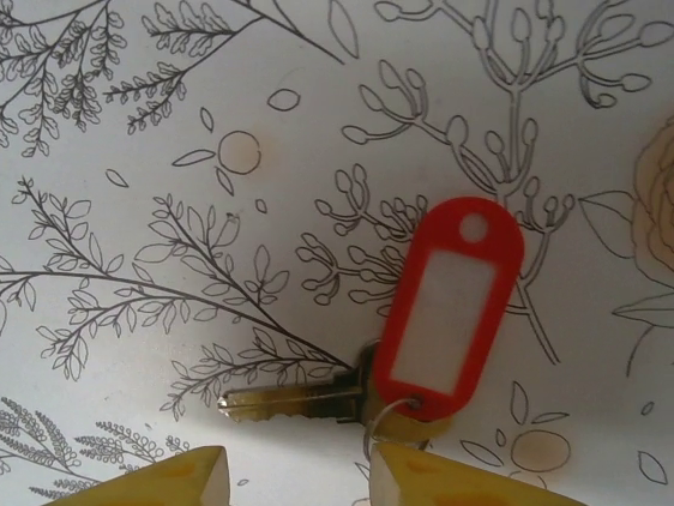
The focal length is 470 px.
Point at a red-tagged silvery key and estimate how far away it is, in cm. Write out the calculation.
Pixel: (467, 248)
Edge pixels: (409, 417), (485, 199)
Apparent span = √((485 − 409)² + (417 − 199)²) = 231 px
Actual span ≈ 4.9 cm
Depth = focal length × actual span / apparent span = 470 × 4.9 / 231 = 10.0 cm
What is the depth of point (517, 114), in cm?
9.0
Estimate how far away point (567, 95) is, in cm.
8.8
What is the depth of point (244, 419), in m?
0.112
